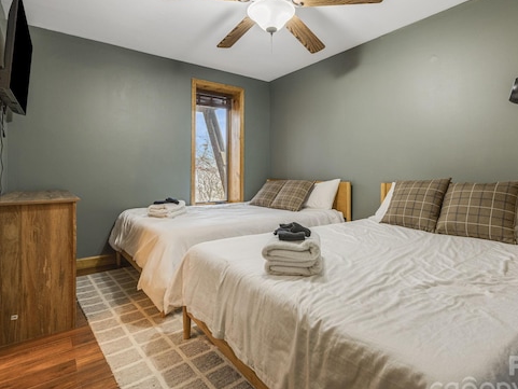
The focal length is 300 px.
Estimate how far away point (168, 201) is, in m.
3.19
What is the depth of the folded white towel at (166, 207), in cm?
295.1
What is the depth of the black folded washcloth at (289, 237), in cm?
142.7
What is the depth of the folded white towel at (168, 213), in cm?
287.1
